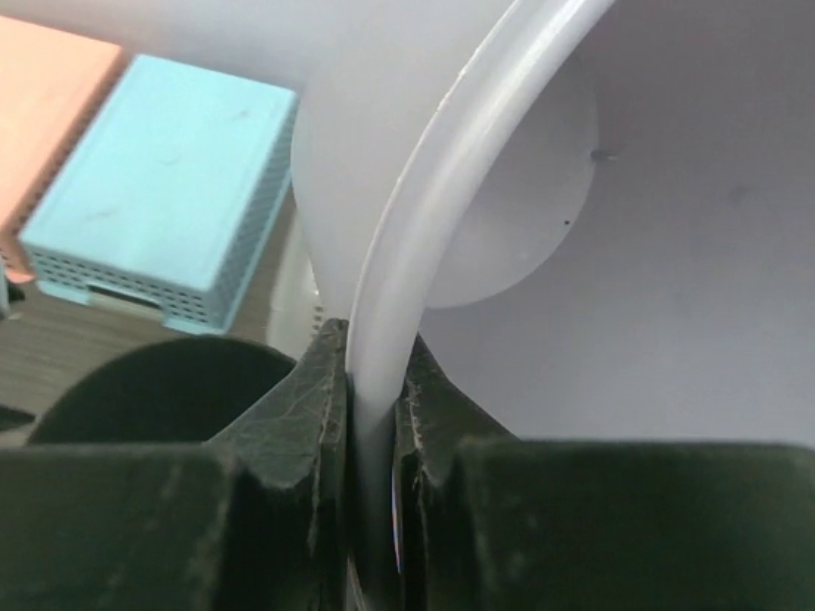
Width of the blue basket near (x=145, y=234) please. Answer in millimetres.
About 219 mm.
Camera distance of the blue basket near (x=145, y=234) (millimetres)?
About 612 mm.
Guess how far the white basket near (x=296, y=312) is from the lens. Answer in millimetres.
About 679 mm.
